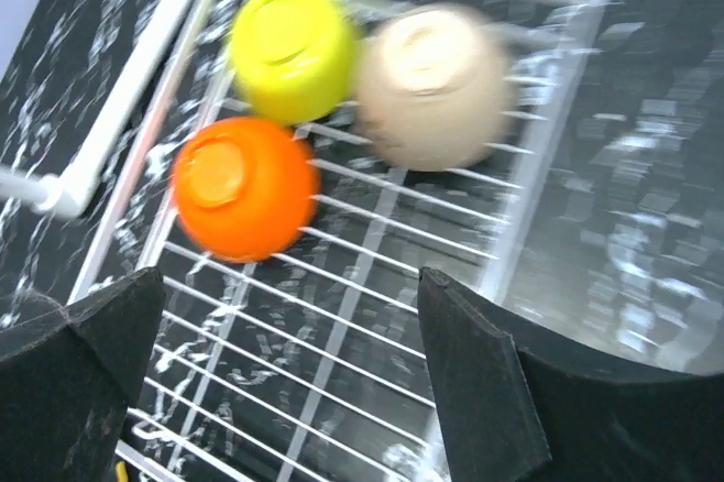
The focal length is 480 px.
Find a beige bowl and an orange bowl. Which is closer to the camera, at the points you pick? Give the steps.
Beige bowl: pixel (431, 86), depth ≈ 29.2 cm
Orange bowl: pixel (242, 187), depth ≈ 32.7 cm
Compare the depths: 29.2 < 32.7
Closer to the camera: beige bowl
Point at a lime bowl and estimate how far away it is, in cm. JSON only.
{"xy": [291, 51], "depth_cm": 34.3}
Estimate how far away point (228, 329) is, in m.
0.416
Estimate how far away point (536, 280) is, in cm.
35.3
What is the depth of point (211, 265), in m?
0.433
